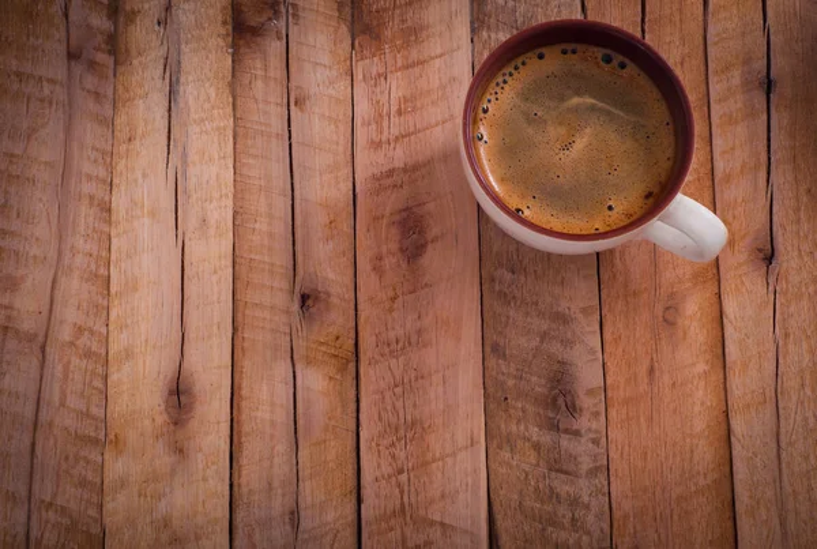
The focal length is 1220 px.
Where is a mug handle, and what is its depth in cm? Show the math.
Pixel: (688, 230)
Edges: (654, 222), (725, 241)
Span in the image = √((725 - 654)² + (241 - 222)²) = 73 px
Actual span ≈ 2.8 cm
Depth = focal length × actual span / span in the image = 1220 × 2.8 / 73 = 46.8 cm
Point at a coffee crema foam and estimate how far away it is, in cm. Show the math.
Pixel: (575, 138)
Edges: (481, 98), (667, 179)
Span in the image = √((667 - 481)² + (179 - 98)²) = 203 px
Actual span ≈ 8.1 cm
Depth = focal length × actual span / span in the image = 1220 × 8.1 / 203 = 48.7 cm
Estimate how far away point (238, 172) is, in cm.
52.6
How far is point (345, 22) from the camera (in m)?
0.533
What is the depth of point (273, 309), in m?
0.520
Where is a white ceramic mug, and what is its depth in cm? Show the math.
Pixel: (665, 214)
Edges: (499, 48), (706, 260)
Span in the image = √((706 - 499)² + (260 - 48)²) = 296 px
Actual span ≈ 11.4 cm
Depth = focal length × actual span / span in the image = 1220 × 11.4 / 296 = 47.0 cm
